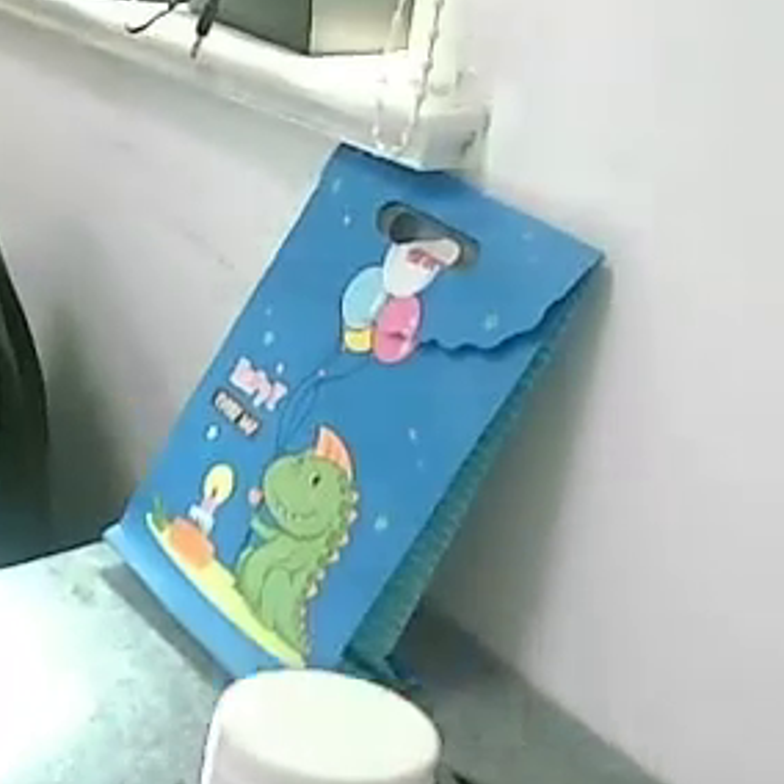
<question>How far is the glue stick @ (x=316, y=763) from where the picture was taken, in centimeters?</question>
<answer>11.5 centimeters</answer>
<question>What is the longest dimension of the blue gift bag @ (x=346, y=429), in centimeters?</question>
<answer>26.4 centimeters</answer>
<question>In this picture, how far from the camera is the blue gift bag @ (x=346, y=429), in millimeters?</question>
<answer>604 millimeters</answer>
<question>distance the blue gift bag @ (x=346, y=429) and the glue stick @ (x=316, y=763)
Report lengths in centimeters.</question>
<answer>49.7 centimeters</answer>
